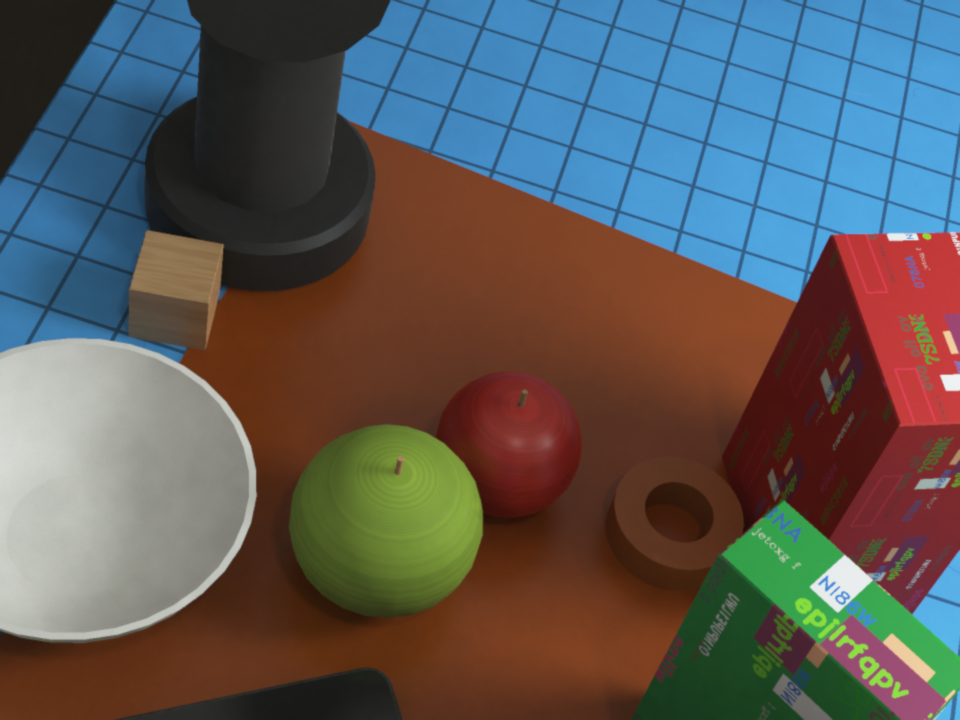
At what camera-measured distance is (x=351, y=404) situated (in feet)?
2.723

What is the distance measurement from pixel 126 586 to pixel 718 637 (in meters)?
0.257

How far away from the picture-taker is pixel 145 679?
0.730 m

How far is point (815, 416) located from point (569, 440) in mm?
108

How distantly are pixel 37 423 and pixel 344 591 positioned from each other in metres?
0.162

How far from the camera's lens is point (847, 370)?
70.6 cm

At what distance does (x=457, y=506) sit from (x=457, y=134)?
286 millimetres

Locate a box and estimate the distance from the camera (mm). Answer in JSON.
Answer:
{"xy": [865, 410], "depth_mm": 691}

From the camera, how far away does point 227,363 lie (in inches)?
32.77

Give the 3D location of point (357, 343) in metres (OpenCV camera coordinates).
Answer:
(-0.059, -0.008, 0.852)

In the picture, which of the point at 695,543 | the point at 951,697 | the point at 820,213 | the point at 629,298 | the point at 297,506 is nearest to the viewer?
the point at 951,697

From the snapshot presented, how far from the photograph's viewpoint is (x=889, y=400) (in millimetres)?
671

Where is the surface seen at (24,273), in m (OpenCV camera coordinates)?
(-0.217, -0.041, 0.845)

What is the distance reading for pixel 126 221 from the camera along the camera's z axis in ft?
2.869

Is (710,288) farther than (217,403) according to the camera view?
Yes

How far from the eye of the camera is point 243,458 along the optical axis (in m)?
0.749

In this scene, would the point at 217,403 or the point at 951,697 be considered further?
the point at 217,403

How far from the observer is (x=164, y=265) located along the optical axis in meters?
0.815
